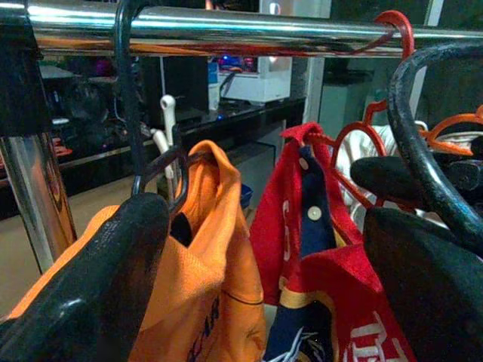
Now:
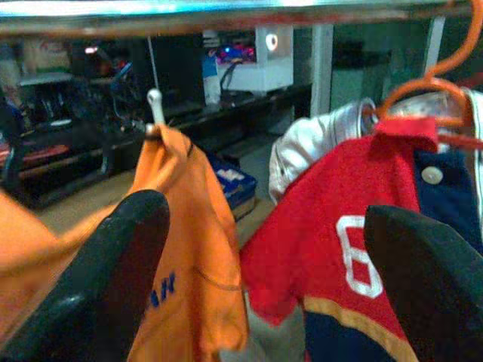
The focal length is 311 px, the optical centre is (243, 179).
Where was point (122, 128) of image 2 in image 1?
[125, 131]
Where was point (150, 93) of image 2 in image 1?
[164, 99]
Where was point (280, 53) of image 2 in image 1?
[280, 65]
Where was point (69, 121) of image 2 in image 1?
[67, 120]
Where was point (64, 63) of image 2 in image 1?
[56, 58]
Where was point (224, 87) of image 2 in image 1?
[222, 95]
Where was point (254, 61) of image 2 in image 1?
[255, 71]
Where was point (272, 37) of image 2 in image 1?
hidden
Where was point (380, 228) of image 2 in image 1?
on the gripper
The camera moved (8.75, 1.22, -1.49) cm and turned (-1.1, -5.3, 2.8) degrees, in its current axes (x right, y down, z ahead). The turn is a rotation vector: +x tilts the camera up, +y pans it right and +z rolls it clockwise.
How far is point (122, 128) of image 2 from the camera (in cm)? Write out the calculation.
In image 1: (125, 131)
Lens distortion: small
Without the rotation = (125, 131) rotated by (1.1, 5.3, -2.8) degrees = (154, 131)
Parallax in x = 154 - 122 = 32 px
Pixels from centre = 154 - 243 = -89 px
Depth = (focal length × move right - pixels from centre × move ahead) / parallax = (311 × 8.75 - (-89) × (-1.49)) / 32 = (2721.25 - 132.61) / 32 = 2588.64 / 32 = 80.9 cm
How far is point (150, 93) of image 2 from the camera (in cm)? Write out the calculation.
In image 1: (164, 99)
Lens distortion: small
Without the rotation = (164, 99) rotated by (1.1, 5.3, -2.8) degrees = (190, 97)
Parallax in x = 190 - 150 = 40 px
Pixels from centre = 190 - 243 = -53 px
Depth = (focal length × move right - pixels from centre × move ahead) / parallax = (311 × 8.75 - (-53) × (-1.49)) / 40 = (2721.25 - 78.97) / 40 = 2642.28 / 40 = 66.1 cm
